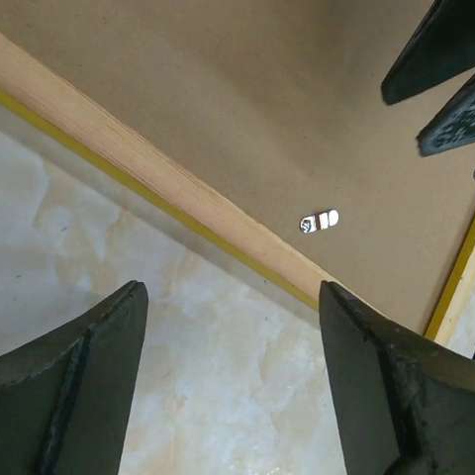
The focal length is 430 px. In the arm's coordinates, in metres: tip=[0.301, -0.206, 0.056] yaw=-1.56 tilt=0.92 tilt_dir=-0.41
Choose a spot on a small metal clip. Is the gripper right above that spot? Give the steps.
Small metal clip: at (319, 222)
Going straight down, the gripper lands at: (185, 276)
Error right in the picture ≈ 0.065 m
Error up in the picture ≈ 0.023 m
Picture right, in the arm's axes = (cos(yaw), sin(yaw)) = (cos(-1.56), sin(-1.56)) = (0.011, -1.000)
Picture up, in the arm's axes = (-sin(yaw), cos(yaw)) = (1.000, 0.011)
Move = error right * picture right + error up * picture up = 0.065 * (0.011, -1.000) + 0.023 * (1.000, 0.011) = (0.024, -0.065) m
Target = tip + move = (0.301, -0.206) + (0.024, -0.065) = (0.325, -0.271) m
Length of the move = sqrt(0.024^2 + (-0.065)^2) = 0.069 m
Lined up (within 0.02 m)? 0.069 >= 0.02, so no
